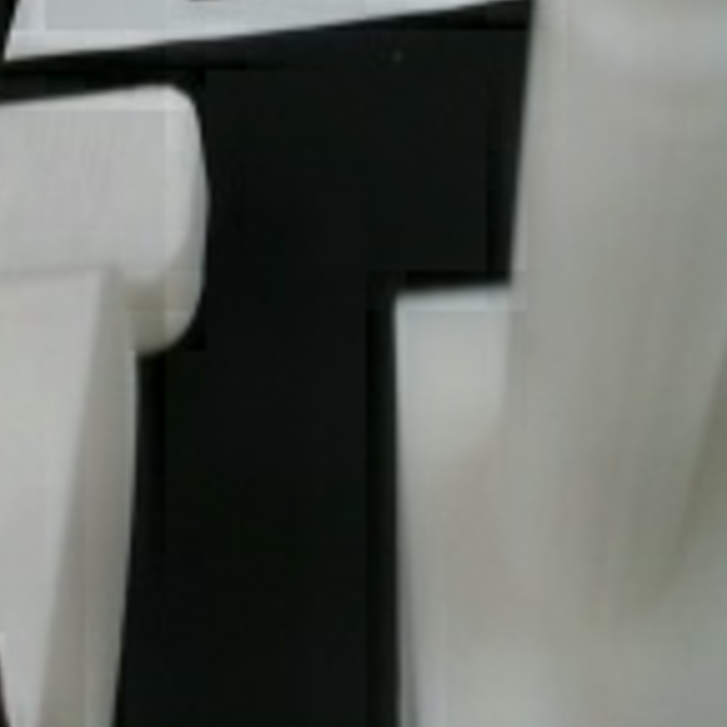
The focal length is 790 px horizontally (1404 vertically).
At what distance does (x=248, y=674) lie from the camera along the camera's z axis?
0.469 ft

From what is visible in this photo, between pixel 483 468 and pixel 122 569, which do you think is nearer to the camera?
pixel 483 468

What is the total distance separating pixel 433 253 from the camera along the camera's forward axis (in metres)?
0.181

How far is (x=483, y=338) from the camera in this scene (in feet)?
0.258

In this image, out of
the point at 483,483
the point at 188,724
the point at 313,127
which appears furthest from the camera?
the point at 313,127

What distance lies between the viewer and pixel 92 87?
0.210 m

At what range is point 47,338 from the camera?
0.137m

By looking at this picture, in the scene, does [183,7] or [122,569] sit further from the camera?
[183,7]

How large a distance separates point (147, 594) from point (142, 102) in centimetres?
6.3

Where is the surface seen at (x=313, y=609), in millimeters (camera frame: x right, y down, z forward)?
(-9, 26, 148)

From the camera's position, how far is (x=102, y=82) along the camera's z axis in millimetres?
211

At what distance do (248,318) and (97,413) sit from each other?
4.5 cm

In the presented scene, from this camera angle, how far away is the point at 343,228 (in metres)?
0.185

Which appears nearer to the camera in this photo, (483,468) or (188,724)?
(483,468)

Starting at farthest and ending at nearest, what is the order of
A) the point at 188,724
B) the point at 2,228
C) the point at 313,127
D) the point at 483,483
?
the point at 313,127
the point at 2,228
the point at 188,724
the point at 483,483

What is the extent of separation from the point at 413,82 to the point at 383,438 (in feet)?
0.216

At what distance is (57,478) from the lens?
0.125 m

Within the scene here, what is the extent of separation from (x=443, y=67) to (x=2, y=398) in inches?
4.75

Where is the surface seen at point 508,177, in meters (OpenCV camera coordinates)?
(0.034, -0.025, 0.189)

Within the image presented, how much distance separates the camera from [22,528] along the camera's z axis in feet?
0.398

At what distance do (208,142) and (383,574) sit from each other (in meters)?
0.085

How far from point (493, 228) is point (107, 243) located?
86 millimetres

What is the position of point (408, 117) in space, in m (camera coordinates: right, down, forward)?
(0.011, -0.035, 0.199)
